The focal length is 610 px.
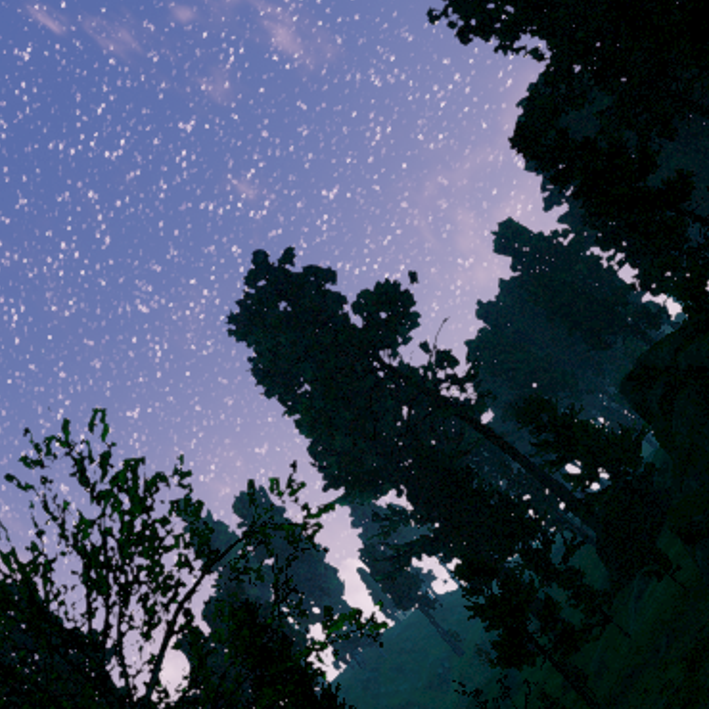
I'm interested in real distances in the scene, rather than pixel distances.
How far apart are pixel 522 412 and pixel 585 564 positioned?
32.9 metres

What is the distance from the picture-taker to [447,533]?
2871 inches

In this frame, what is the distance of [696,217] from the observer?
133 feet

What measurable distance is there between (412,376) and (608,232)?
997 inches

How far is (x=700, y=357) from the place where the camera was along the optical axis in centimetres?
3555

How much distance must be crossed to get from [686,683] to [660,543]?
32.3 meters

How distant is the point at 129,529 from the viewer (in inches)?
490

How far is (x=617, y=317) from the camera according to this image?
266 feet

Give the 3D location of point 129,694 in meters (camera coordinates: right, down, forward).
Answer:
(-5.17, 7.87, 12.56)

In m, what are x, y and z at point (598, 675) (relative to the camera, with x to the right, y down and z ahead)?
(20.70, 27.88, 52.98)

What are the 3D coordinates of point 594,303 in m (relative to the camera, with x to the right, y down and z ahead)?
(28.55, -5.23, 82.64)

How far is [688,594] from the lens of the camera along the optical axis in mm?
36375

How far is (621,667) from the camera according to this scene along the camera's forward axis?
38.4 m

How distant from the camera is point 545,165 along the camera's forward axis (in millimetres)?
45006

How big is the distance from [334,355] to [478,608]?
125 ft

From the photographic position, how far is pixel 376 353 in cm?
7557

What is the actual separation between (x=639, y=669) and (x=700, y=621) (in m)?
4.30

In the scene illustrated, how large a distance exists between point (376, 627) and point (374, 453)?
63.4 m
